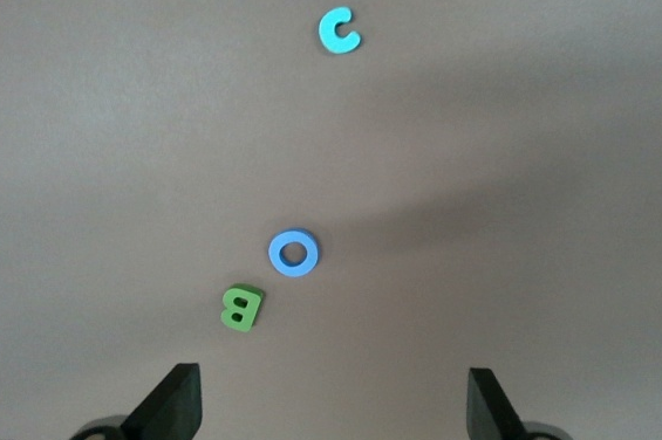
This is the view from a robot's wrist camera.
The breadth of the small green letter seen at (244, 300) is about 2.5 centimeters.
